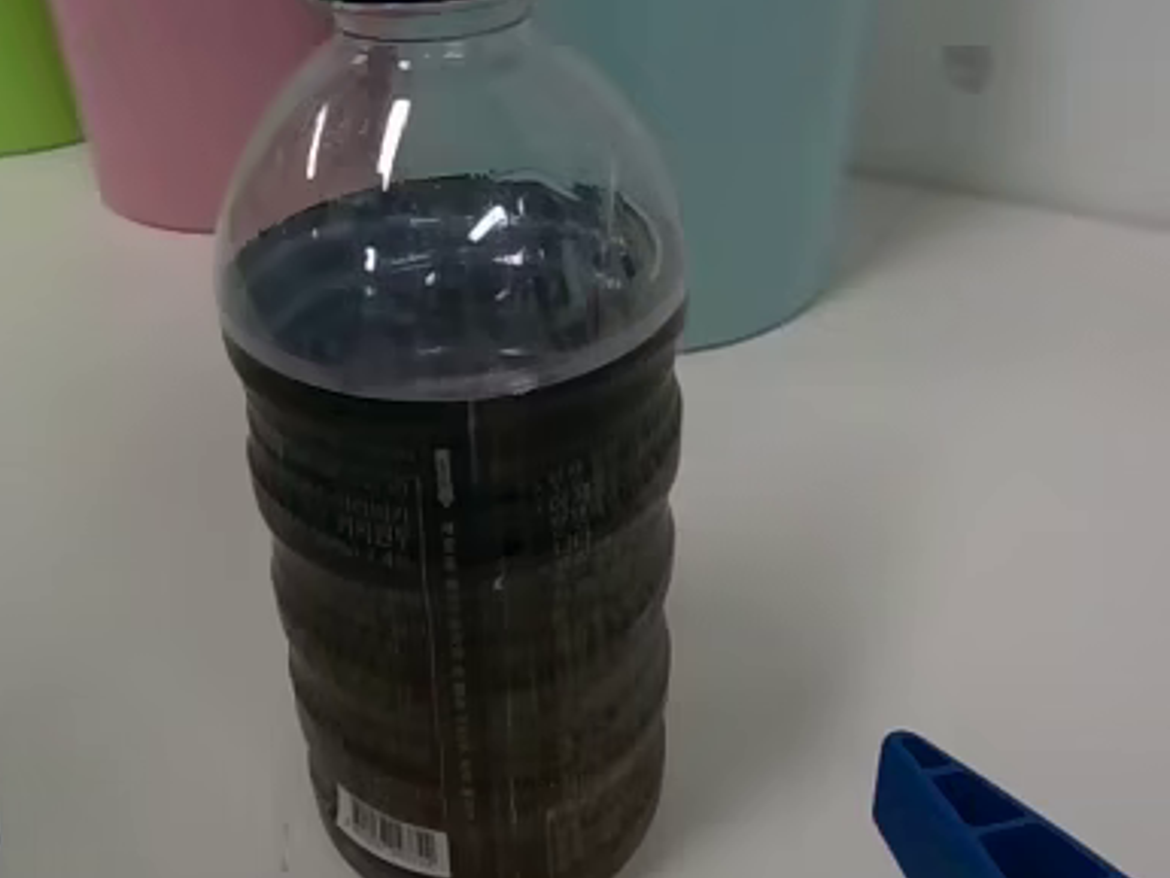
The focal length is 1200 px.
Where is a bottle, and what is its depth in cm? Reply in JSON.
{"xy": [457, 405], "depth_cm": 15.3}
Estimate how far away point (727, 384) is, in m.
0.37
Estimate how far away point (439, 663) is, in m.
0.18
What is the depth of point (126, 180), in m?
0.49
